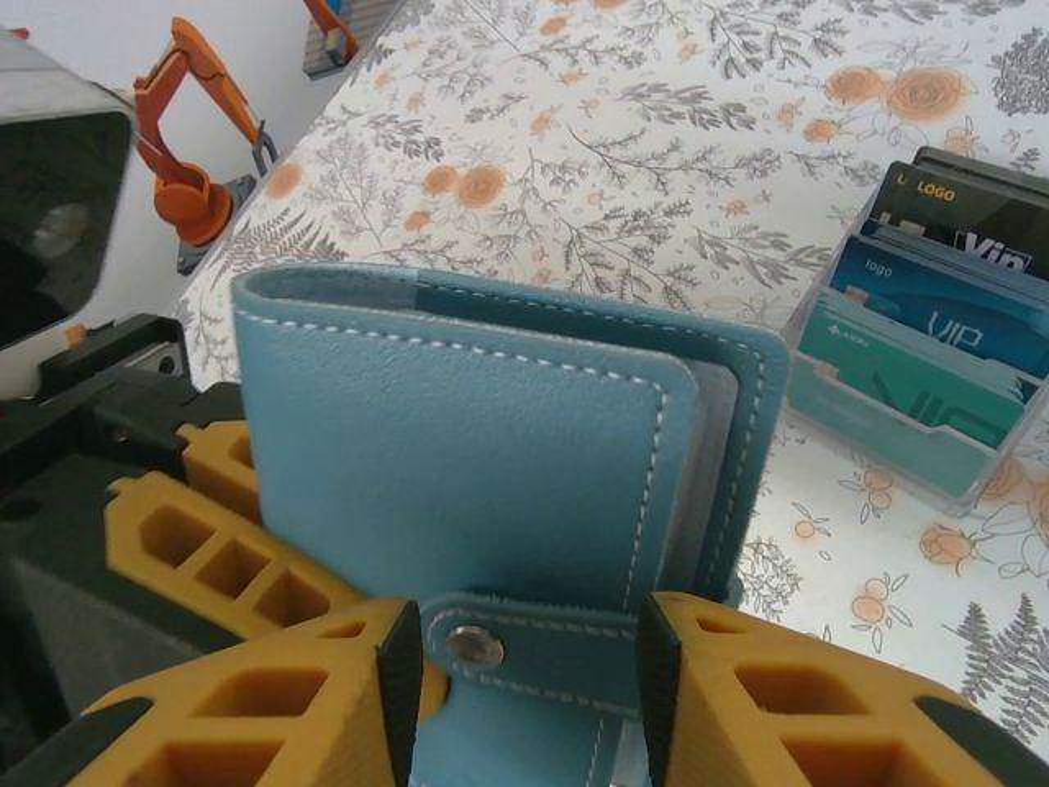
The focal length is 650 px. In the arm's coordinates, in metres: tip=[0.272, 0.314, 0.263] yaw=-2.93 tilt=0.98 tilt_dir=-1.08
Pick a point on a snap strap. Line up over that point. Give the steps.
Snap strap: pixel (541, 648)
Where the gripper would land: (547, 632)
Error right in the picture ≈ -0.002 m
Error up in the picture ≈ -0.002 m
Picture right, in the arm's axes = (cos(yaw), sin(yaw)) = (cos(-2.93), sin(-2.93)) = (-0.978, -0.210)
Picture up, in the arm's axes = (-sin(yaw), cos(yaw)) = (0.210, -0.978)
Move = error right × picture right + error up × picture up = -0.002 × (-0.978, -0.210) + (-0.002) × (0.210, -0.978) = (0.002, 0.002) m
Target = tip + move = (0.272, 0.314) + (0.002, 0.002) = (0.274, 0.316) m
Distance to move = √(0.002² + 0.002²) = 0.003 m
Lined up to begin with (within 0.02 m)? 0.003 < 0.02, so yes
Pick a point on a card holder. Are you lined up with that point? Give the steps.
Card holder: pixel (476, 443)
Where the gripper would land: (547, 632)
Error right in the picture ≈ -0.001 m
Error up in the picture ≈ 0.023 m
Picture right, in the arm's axes = (cos(yaw), sin(yaw)) = (cos(-2.93), sin(-2.93)) = (-0.978, -0.210)
Picture up, in the arm's axes = (-sin(yaw), cos(yaw)) = (0.210, -0.978)
Move = error right × picture right + error up × picture up = -0.001 × (-0.978, -0.210) + 0.023 × (0.210, -0.978) = (0.006, -0.022) m
Target = tip + move = (0.272, 0.314) + (0.006, -0.022) = (0.278, 0.292) m
Distance to move = √(0.006² + (-0.022)²) = 0.023 m
Lined up (within 0.02 m)? 0.023 ≥ 0.02, so no
